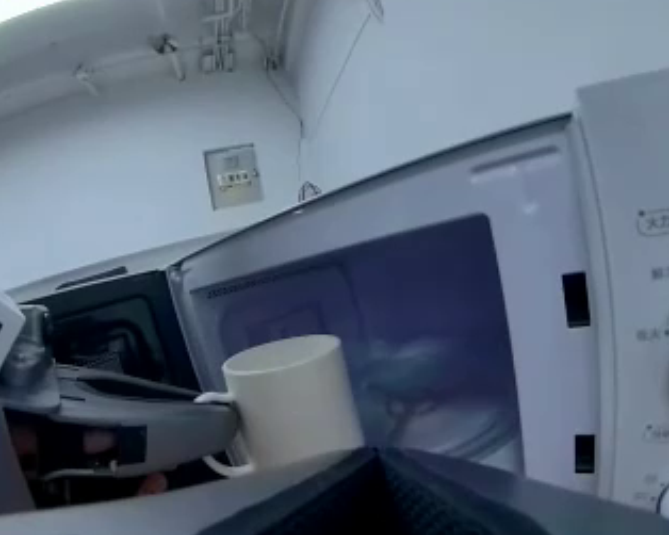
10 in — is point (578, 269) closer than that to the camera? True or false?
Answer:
true
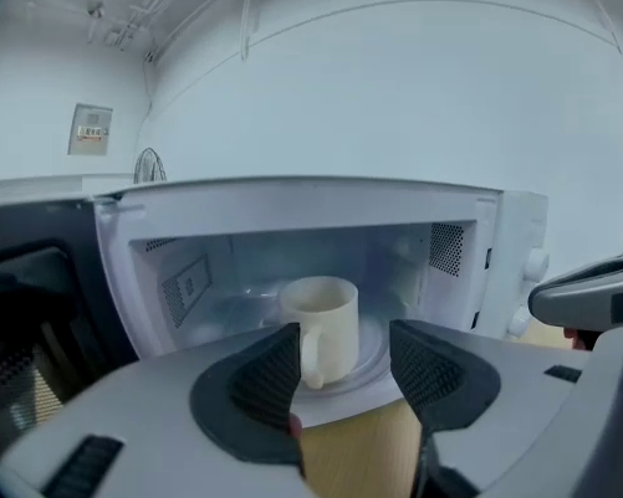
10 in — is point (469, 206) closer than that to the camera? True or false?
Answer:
true
